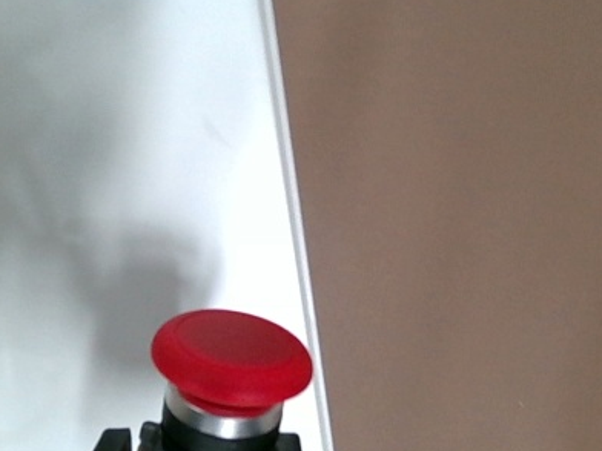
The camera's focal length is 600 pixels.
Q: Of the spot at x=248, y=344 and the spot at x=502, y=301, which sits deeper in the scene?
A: Given the spot at x=248, y=344 and the spot at x=502, y=301, the farther one from the lens is the spot at x=502, y=301.
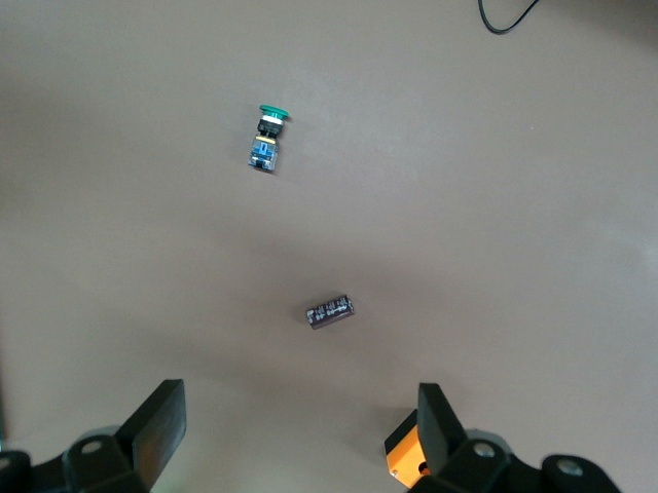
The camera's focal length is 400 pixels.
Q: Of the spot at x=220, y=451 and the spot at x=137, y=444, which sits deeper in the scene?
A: Given the spot at x=220, y=451 and the spot at x=137, y=444, the farther one from the lens is the spot at x=220, y=451.
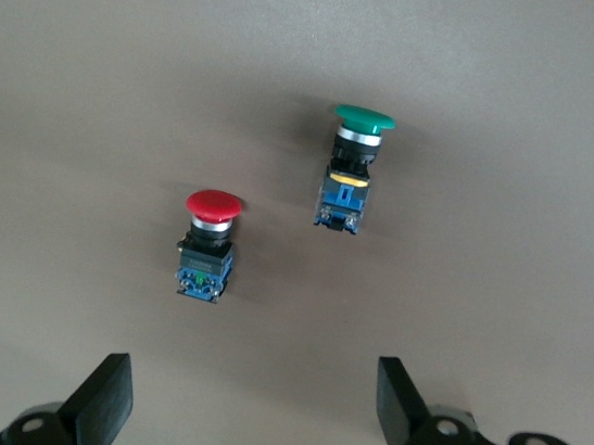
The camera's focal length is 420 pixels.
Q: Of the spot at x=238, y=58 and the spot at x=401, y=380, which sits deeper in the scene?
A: Given the spot at x=238, y=58 and the spot at x=401, y=380, the farther one from the lens is the spot at x=238, y=58.
